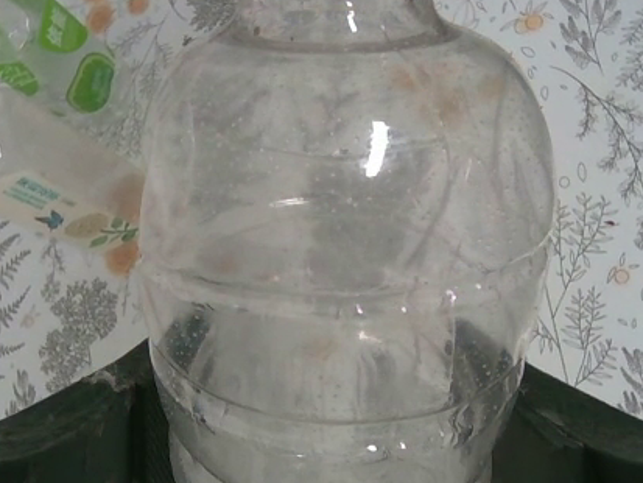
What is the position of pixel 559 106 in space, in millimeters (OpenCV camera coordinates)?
(143, -81, 367)

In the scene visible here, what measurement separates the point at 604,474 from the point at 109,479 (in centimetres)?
6.2

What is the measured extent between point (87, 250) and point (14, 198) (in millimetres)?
116

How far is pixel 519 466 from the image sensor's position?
91 mm

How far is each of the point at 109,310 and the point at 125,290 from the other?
18 mm

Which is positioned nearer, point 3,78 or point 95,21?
point 3,78

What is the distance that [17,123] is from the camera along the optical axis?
33.5 cm

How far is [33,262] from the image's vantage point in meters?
0.467

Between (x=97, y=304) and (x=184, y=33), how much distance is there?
0.722 feet

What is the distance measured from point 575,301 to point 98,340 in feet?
1.029

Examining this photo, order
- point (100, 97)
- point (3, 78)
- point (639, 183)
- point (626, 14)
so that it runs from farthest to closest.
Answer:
point (100, 97) > point (3, 78) > point (626, 14) > point (639, 183)

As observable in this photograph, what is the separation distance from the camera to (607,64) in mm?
364

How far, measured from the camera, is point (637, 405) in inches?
12.21

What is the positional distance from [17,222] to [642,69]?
38.3cm

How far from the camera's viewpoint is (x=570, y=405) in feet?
0.295

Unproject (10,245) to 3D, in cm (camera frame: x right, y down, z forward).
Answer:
(-24.6, 0.3, 48.0)

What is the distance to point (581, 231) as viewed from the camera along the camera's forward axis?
34.3 cm

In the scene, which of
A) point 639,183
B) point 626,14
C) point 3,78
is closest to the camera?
point 639,183

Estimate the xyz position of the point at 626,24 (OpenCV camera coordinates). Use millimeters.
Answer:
(184, -131, 367)

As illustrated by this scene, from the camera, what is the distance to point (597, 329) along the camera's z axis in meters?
0.326

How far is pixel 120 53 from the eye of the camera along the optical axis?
49.8cm

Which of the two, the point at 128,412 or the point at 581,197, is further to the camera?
the point at 581,197

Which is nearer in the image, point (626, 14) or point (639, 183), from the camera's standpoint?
point (639, 183)
